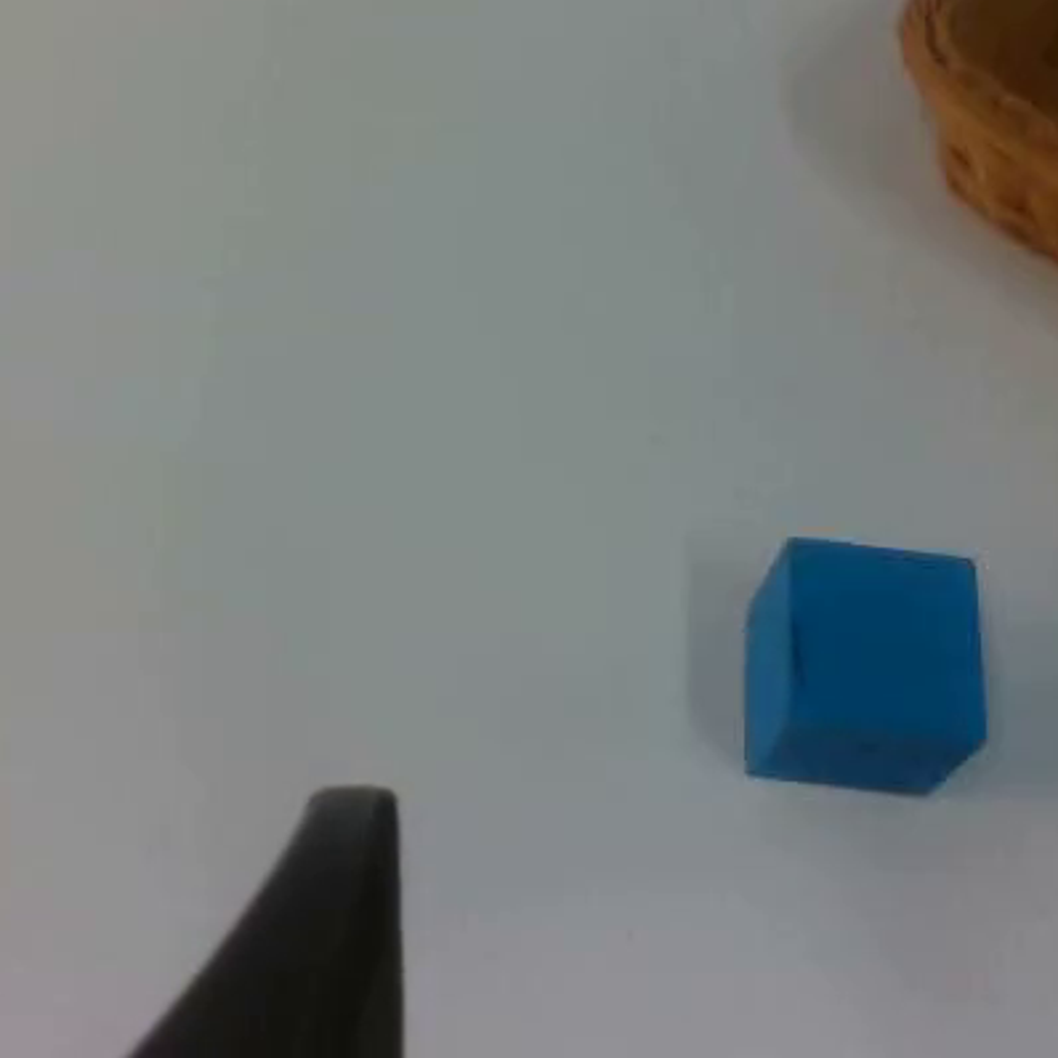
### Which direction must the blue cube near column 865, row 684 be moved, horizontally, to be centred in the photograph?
left

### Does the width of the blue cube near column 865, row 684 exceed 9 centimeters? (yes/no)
no

